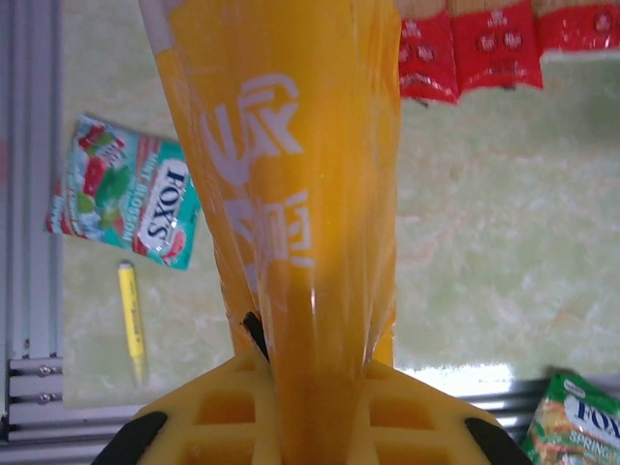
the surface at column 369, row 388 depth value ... 72 millimetres.
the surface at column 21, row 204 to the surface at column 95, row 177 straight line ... 126 millimetres.
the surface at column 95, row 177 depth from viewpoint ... 396 millimetres.
